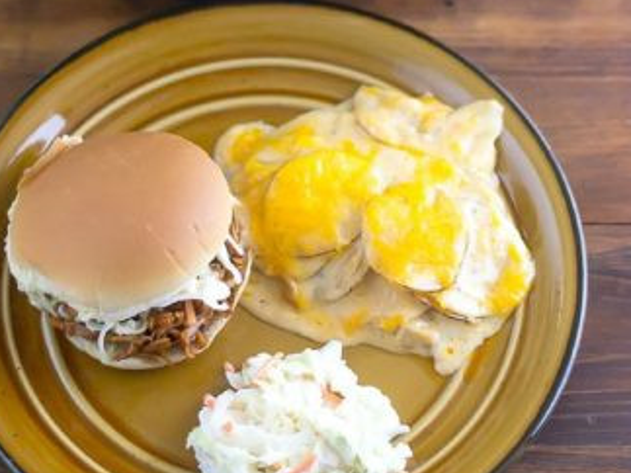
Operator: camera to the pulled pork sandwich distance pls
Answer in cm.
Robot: Close to 87 centimeters.
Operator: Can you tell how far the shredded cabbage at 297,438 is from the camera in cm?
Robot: Somewhere near 87 centimeters.
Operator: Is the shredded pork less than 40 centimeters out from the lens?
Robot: no
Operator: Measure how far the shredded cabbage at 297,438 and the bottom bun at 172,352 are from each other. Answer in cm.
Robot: Just about 7 centimeters.
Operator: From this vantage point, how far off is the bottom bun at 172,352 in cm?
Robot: The depth is 90 centimeters.
